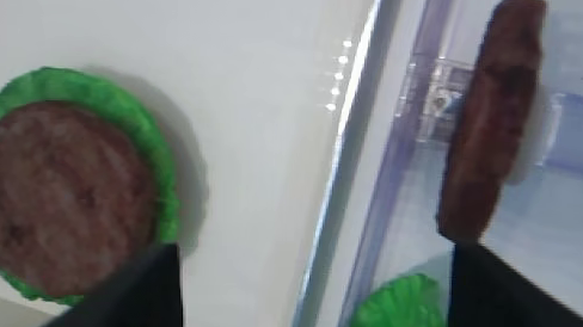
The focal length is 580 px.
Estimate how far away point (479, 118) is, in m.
0.18
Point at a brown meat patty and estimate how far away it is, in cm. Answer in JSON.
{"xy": [65, 189], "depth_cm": 26.7}
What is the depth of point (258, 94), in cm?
28.7
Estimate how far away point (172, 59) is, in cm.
29.2
